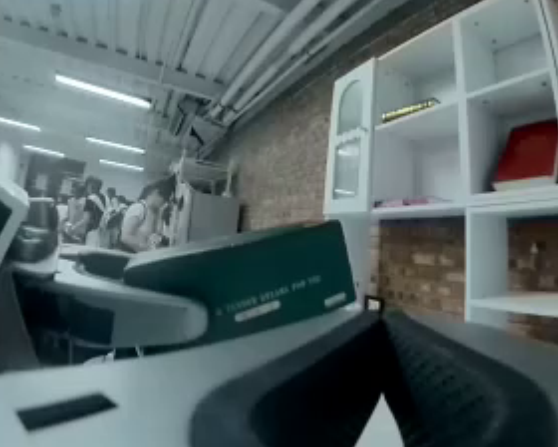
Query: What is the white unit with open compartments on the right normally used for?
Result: Storing and displaying items
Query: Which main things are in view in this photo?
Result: Green box, white shelves, people, ceiling lights, gripper
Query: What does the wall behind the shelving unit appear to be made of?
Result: The wall appears to be made of brick.
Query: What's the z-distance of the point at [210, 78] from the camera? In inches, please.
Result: Around 150.2 inches
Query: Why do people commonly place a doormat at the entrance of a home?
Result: To wipe dirt off shoes
